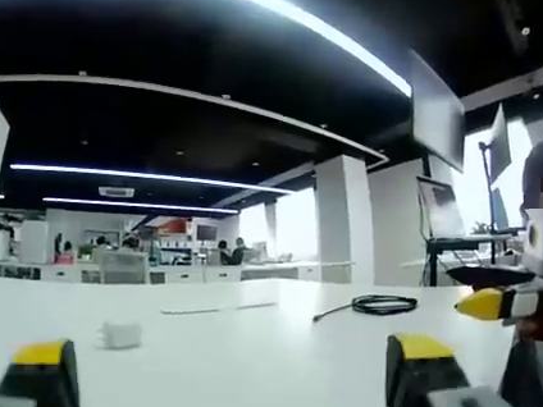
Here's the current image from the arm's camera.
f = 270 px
Operator: What distance is point (5,269) from the camera at? Give it in metres. Just the number.
Robot: 1.64
Operator: Which of these is closer to the viewer: point (378,266) or point (83,13)?
Robot: point (83,13)
Operator: Which is nearer to the camera, would you say: point (235,64) or point (274,172)?
Robot: point (235,64)
Operator: how far away is point (235,64) from point (274,172)
Give it in metres. Just the number.
Robot: 3.15
Operator: How far back from the lens is point (316,402)? Give it in metres. Just the number.
Robot: 0.18
Operator: How far would I have to move to get from point (316,402) to point (195,17) in a straight line? Give it in metres. Just the number.
Robot: 2.56
Operator: What's the range from the camera to point (195,17)? Give it in metres. Just the number.
Robot: 1.88
Operator: What's the length of the vector from point (378,266) to point (83,13)? Give it in metres. Just the number.
Robot: 6.11
